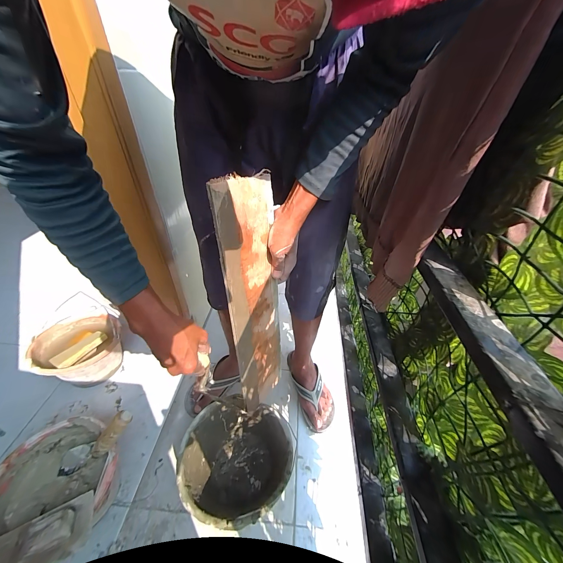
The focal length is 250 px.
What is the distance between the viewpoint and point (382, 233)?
0.422 metres

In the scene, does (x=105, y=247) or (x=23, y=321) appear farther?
(x=23, y=321)

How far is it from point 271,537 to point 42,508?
0.504 meters

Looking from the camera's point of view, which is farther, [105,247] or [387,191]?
[387,191]

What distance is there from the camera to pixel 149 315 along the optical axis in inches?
13.07

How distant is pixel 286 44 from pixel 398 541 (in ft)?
2.079

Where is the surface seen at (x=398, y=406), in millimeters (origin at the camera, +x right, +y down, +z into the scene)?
(184, 197, 386)

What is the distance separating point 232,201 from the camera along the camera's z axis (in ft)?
1.107

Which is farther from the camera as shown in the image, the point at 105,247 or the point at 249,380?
the point at 249,380

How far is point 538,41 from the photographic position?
17.7 cm

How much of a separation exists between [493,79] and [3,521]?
1057mm

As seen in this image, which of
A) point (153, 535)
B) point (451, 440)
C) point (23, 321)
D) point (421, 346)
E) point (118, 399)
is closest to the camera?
point (451, 440)

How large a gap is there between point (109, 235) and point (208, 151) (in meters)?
0.238

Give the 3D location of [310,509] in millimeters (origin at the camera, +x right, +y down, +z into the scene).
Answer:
(70, 559, 602)

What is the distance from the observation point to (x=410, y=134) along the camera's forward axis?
0.367m

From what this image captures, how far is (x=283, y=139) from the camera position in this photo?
427 millimetres

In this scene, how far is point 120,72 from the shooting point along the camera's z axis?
1.500 ft

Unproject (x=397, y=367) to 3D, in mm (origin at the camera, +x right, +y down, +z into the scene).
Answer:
(208, 155, 442)

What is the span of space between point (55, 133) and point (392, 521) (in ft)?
2.244

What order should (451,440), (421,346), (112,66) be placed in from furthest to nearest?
1. (112,66)
2. (421,346)
3. (451,440)

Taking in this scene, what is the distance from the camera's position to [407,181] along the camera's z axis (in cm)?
35.5

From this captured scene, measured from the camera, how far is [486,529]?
0.223 m

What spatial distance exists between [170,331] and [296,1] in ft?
1.204
